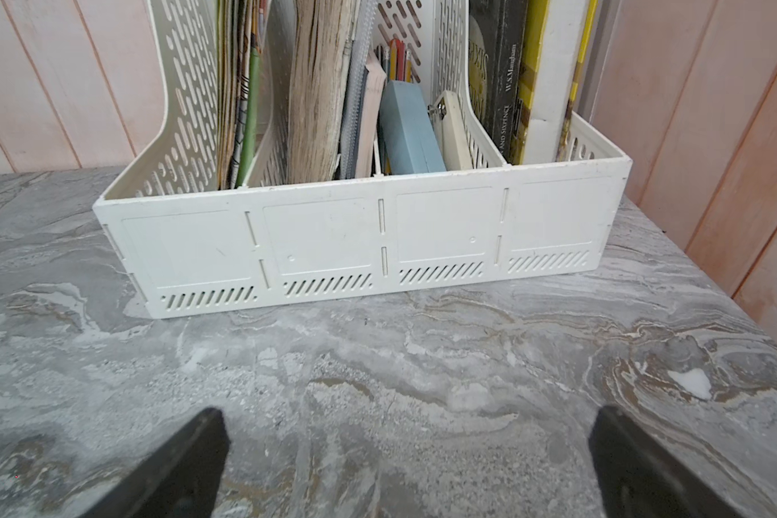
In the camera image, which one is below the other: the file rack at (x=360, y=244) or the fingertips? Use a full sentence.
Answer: The fingertips appear below the file rack at (x=360, y=244) in the camera image.
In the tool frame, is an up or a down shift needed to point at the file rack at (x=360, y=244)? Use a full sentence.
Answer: In gripper coordinates, pointing straight at the file rack at (x=360, y=244) requires the gripper to move down.
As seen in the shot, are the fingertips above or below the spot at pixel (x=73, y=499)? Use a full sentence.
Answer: In the shot, the fingertips are above the spot at pixel (x=73, y=499).
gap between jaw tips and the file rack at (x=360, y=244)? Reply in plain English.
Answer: Straight-line range from the fingertips to the file rack at (x=360, y=244): 15.8 centimetres.
